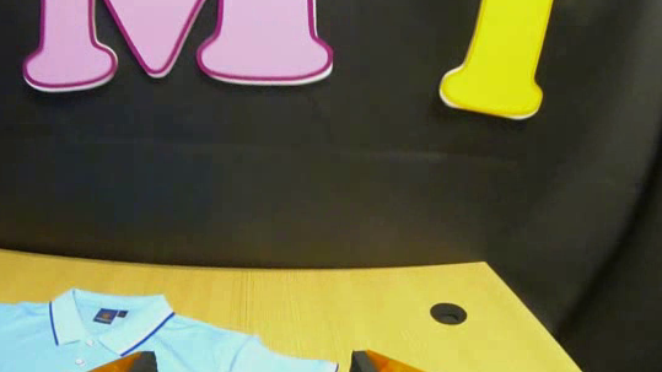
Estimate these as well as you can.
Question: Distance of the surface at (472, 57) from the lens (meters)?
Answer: 0.451 meters.

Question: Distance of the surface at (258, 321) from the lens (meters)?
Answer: 0.453 meters.

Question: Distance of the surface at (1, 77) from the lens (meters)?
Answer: 0.328 meters.

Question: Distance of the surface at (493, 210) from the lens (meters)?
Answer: 0.584 meters.

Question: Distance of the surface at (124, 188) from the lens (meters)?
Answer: 0.458 meters.

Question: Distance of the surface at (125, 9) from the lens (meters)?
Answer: 0.337 meters.

